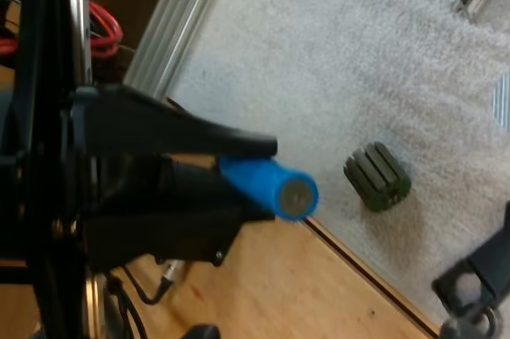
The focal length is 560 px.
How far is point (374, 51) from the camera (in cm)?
49.6
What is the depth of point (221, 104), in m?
0.624
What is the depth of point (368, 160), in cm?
43.9
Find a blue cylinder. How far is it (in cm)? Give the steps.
Location: (283, 190)
Endpoints: (259, 203), (275, 162)
Span in the image = sqrt((275 - 259)^2 + (203 - 162)^2) = 44 px
True span ≈ 1.7 cm
Distance from the camera = focal length * true span / span in the image = 560 * 1.7 / 44 = 21.6 cm
